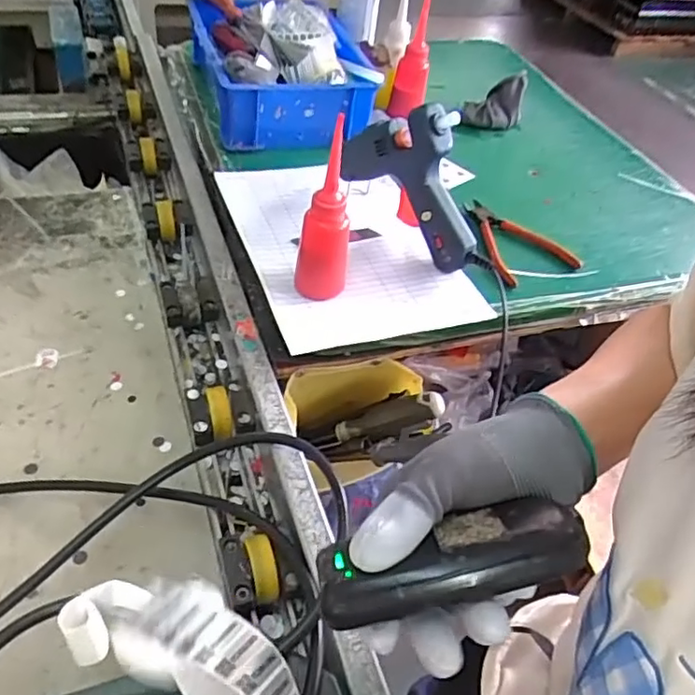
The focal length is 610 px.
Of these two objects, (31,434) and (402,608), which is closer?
(402,608)

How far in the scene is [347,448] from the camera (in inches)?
24.18

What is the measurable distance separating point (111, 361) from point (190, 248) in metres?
0.162

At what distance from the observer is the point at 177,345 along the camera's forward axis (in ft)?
2.000

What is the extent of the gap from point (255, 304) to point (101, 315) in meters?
0.188

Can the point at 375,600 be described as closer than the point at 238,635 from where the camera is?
Yes

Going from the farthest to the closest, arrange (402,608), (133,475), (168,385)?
1. (168,385)
2. (133,475)
3. (402,608)

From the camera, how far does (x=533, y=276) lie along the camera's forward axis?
0.650m

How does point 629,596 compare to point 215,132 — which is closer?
point 629,596

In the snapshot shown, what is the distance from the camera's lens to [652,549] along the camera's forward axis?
0.251 meters

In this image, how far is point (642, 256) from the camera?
703 mm

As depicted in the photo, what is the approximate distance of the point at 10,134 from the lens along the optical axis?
3.351ft

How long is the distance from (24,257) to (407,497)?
0.637 m

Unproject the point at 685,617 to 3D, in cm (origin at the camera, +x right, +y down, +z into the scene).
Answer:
(13.0, 10.4, 23.5)

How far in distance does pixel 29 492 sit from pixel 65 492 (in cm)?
2.8

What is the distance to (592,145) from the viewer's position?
91.0 centimetres

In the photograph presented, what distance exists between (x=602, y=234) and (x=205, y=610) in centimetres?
62.4

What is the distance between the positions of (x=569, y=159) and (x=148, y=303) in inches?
23.95

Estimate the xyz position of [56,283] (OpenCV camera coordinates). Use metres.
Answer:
(-0.334, -0.074, 0.702)

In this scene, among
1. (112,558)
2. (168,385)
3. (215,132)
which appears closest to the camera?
(112,558)

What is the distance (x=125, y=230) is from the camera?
78.2cm

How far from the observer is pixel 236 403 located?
1.757 feet

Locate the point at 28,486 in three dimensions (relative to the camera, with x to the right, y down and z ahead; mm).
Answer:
(-263, 115, 505)
